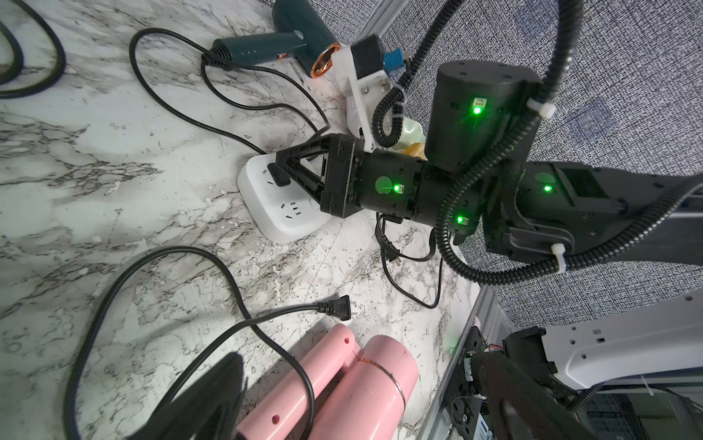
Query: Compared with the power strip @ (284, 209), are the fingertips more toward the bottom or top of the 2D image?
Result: Bottom
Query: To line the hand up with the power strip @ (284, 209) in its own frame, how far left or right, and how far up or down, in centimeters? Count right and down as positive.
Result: -8.2, 2.1
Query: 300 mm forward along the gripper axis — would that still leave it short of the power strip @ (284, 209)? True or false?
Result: False
